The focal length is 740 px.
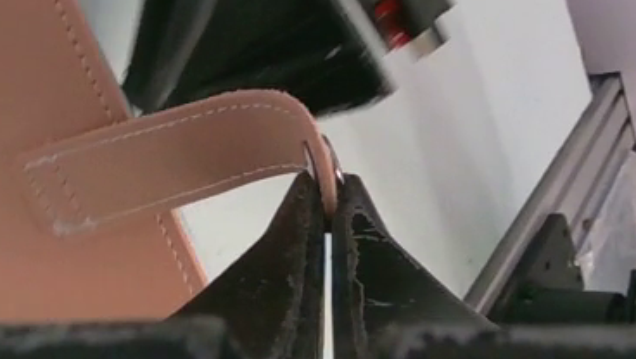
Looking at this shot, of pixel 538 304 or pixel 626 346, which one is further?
pixel 538 304

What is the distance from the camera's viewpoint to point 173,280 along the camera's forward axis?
178mm

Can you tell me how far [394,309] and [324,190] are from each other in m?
0.05

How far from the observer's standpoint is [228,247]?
30.5 centimetres

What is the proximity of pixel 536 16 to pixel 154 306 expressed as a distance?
453 mm

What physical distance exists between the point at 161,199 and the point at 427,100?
0.29m

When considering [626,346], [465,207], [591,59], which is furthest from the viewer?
[591,59]

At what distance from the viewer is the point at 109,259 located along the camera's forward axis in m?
0.18

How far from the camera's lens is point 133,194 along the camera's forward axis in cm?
16.2

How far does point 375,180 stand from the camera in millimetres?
383

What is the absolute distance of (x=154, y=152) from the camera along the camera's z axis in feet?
0.50

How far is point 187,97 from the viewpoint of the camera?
20.7 centimetres

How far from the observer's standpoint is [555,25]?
581 millimetres

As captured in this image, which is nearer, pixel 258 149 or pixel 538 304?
pixel 258 149

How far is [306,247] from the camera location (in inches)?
4.09

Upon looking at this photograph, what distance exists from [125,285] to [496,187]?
0.35m

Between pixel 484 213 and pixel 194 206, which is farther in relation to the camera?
pixel 484 213

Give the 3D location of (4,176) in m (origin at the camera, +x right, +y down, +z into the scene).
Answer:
(-0.072, -0.001, 0.173)

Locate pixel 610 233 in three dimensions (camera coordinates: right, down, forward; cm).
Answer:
(24.7, 4.5, 62.6)

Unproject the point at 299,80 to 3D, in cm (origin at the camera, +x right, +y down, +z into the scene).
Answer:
(-0.5, -2.8, 20.6)

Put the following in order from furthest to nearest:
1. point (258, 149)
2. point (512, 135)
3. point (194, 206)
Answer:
point (512, 135), point (194, 206), point (258, 149)

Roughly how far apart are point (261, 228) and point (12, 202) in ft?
0.50

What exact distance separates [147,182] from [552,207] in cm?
44.3
